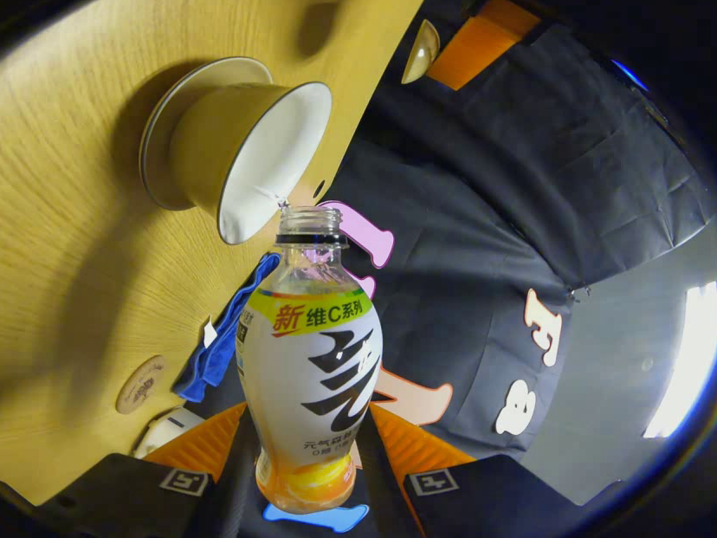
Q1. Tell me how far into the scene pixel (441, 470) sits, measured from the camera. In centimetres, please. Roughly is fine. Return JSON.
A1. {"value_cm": 7}

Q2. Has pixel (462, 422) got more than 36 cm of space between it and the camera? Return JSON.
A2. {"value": true}

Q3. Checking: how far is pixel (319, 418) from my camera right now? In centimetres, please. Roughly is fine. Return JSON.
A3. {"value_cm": 8}

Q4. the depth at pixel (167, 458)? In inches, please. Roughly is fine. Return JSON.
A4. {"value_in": 2}

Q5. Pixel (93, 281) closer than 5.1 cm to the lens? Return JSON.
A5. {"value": false}

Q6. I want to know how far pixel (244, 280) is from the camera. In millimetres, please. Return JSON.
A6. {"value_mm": 494}

